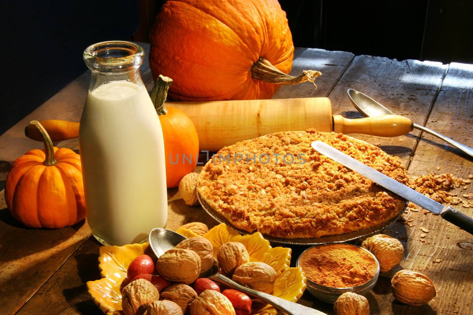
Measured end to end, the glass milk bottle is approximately 7.7 inches.
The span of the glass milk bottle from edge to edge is 3.2 inches.
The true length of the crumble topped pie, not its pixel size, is 8.8 inches.
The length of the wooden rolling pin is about 19.2 inches.
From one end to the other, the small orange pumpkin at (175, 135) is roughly 4.7 inches.
